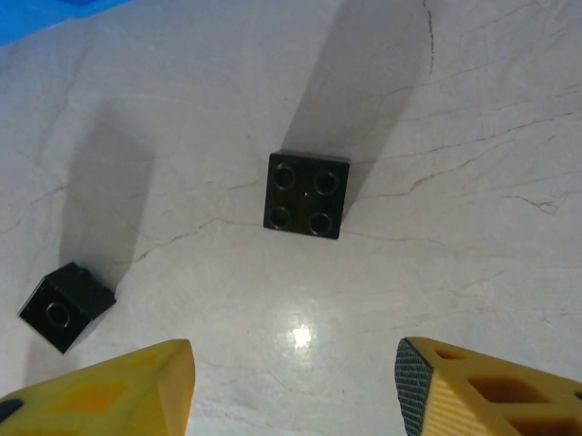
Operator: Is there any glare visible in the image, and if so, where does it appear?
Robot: Yes, on the marbled surface
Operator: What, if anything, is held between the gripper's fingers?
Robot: Nothing
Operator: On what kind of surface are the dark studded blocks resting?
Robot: The dark studded blocks are resting on a pale, marbled surface with reddish veins.
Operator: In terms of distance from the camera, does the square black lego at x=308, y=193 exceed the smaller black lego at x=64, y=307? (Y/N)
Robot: N.
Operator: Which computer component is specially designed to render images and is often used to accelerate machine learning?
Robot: The graphics processing unit (GPU)
